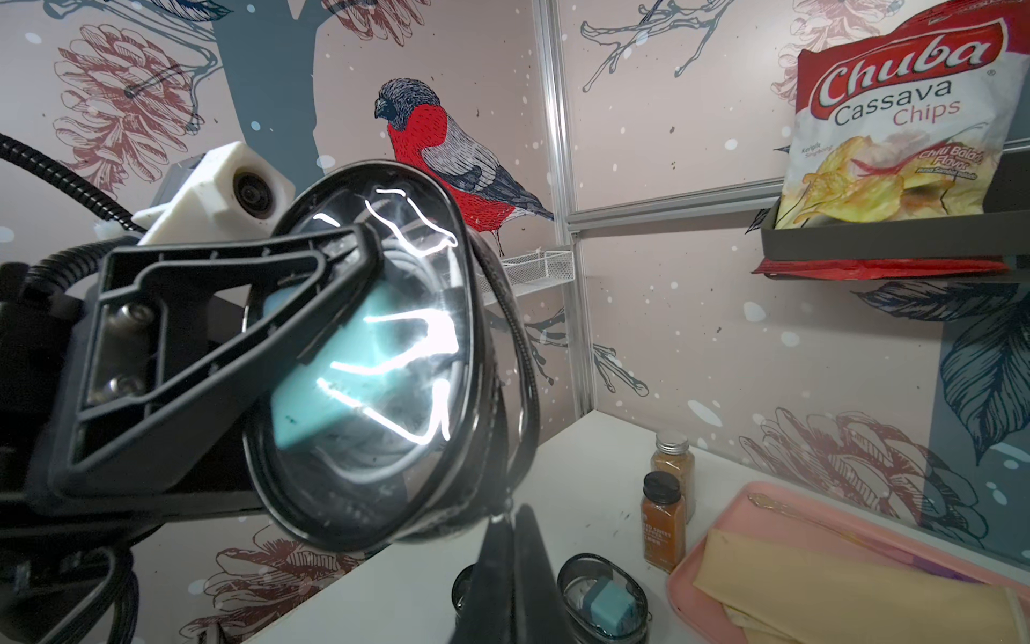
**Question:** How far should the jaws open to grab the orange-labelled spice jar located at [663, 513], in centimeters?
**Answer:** About 5 cm across.

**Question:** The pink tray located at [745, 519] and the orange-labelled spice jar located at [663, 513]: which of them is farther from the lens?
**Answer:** The pink tray.

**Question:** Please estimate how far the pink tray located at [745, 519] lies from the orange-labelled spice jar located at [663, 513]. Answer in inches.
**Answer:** That's roughly 6 in.

